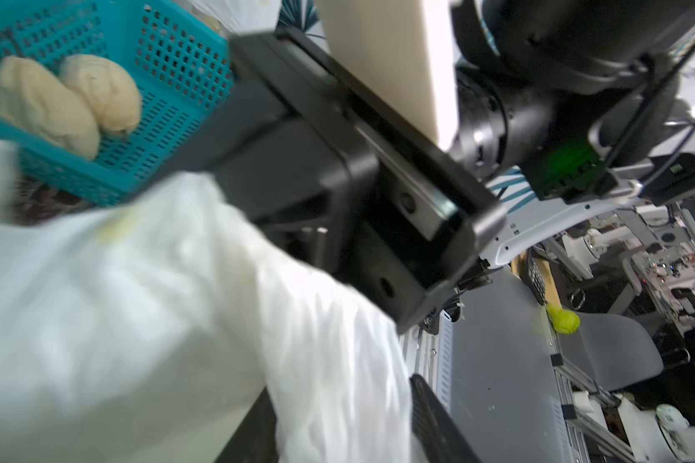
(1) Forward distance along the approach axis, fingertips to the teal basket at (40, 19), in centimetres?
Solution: 25.7 centimetres from the fingertips.
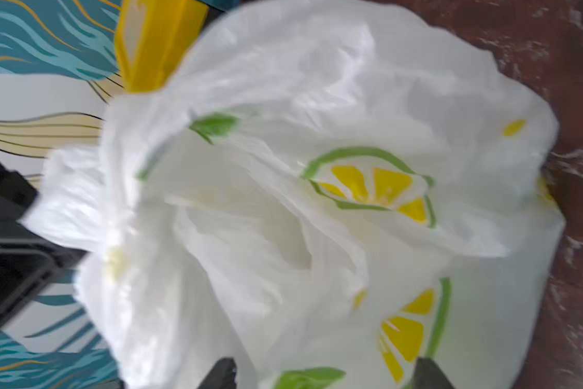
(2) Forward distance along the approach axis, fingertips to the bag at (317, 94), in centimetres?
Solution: 4.9 centimetres from the fingertips.
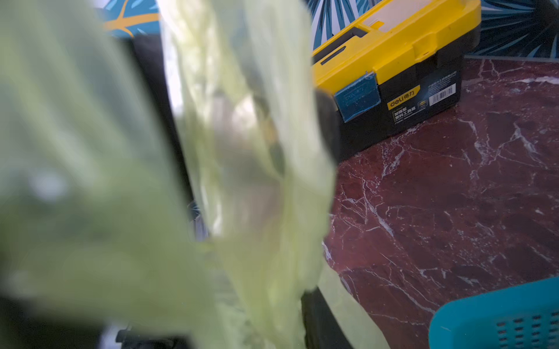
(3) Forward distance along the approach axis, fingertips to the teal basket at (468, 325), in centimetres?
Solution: 2.3 centimetres from the fingertips.
